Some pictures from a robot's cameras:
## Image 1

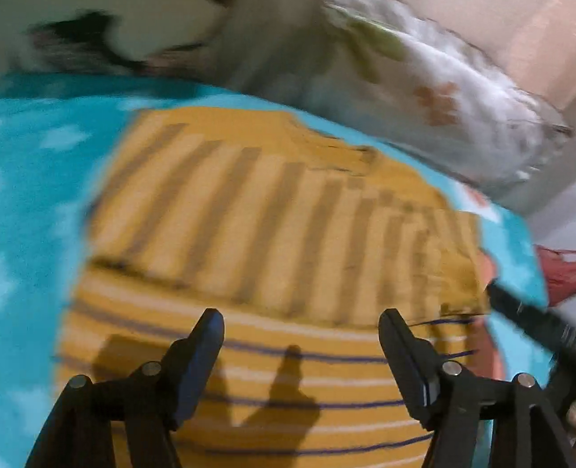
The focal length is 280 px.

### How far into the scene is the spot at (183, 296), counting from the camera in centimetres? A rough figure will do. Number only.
20

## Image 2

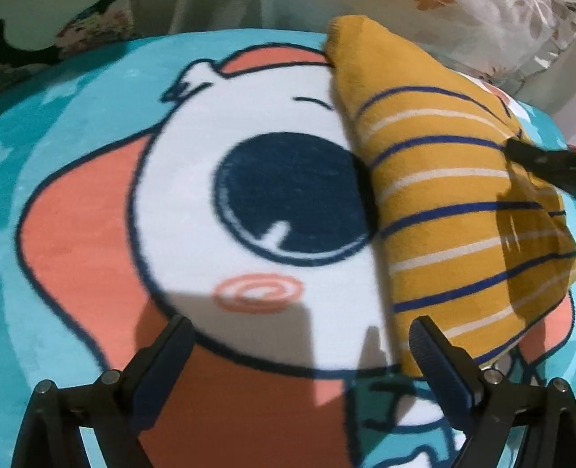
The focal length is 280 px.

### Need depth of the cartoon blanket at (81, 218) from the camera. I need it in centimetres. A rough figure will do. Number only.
14

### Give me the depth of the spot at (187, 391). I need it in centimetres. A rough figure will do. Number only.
12

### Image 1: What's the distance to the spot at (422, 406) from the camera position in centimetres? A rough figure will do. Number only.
6

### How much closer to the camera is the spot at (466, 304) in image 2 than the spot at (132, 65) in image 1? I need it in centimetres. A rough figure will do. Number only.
14

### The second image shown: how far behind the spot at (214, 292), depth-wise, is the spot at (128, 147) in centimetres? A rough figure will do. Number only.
2

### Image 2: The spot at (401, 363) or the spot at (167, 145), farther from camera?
spot at (167, 145)

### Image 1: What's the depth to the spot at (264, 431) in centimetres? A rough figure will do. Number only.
17

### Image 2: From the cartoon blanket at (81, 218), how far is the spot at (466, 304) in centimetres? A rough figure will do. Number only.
23

